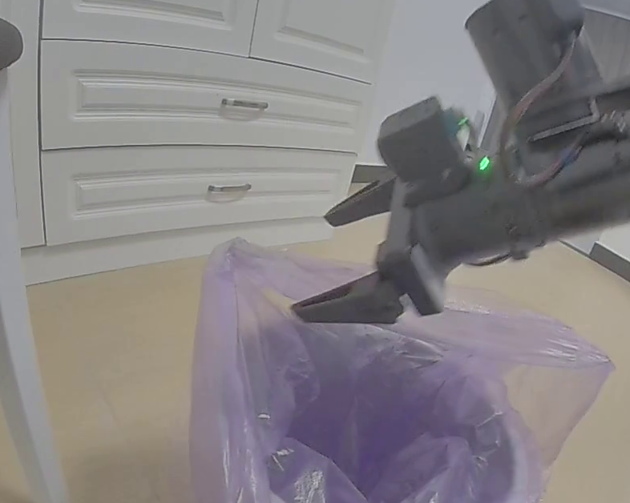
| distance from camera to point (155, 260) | 87.4 centimetres. |
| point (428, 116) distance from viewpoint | 23.6 centimetres. |
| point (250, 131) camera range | 88.4 centimetres. |
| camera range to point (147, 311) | 70.6 centimetres. |
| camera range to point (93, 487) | 36.4 centimetres. |
